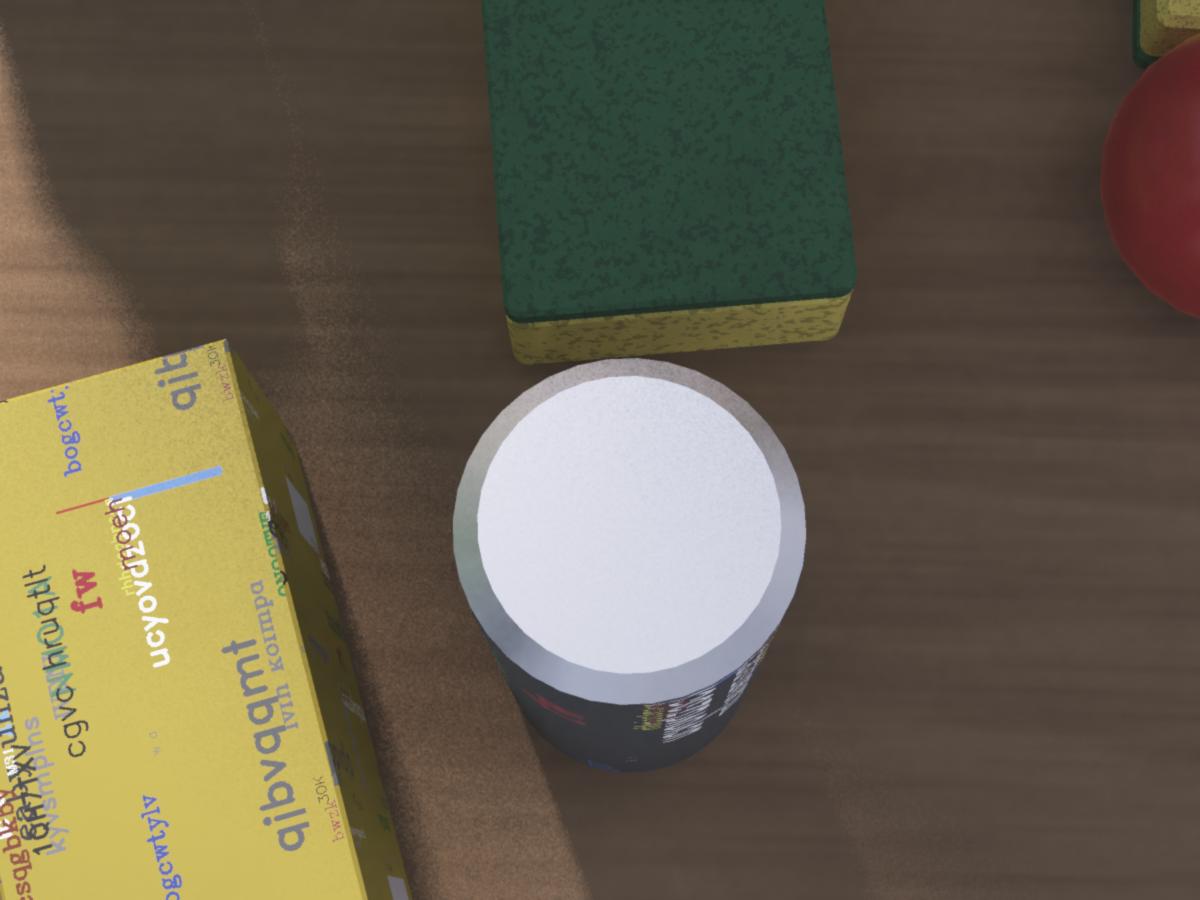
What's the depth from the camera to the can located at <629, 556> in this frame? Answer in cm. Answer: 28
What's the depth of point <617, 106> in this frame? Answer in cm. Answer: 40
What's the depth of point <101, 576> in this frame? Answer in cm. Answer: 34
